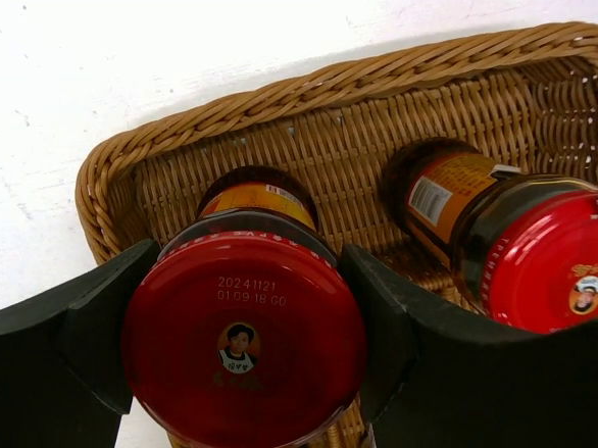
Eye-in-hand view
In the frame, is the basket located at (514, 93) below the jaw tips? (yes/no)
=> no
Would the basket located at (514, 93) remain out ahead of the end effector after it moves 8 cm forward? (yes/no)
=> yes
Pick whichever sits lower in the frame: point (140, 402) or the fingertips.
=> point (140, 402)
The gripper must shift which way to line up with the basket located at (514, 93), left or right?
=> right
